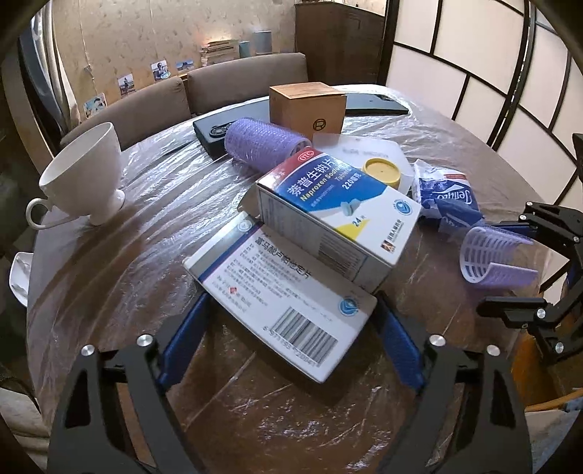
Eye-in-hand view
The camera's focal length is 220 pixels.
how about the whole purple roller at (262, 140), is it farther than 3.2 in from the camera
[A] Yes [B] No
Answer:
[A] Yes
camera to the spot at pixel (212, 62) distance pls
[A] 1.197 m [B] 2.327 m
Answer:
[A] 1.197 m
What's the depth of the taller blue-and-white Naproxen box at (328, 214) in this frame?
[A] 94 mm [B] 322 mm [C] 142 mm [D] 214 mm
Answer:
[A] 94 mm
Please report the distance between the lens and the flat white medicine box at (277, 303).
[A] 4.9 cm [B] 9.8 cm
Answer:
[B] 9.8 cm
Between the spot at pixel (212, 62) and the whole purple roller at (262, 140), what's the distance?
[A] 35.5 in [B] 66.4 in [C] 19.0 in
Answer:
[B] 66.4 in
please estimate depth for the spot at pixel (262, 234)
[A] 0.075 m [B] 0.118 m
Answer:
[B] 0.118 m
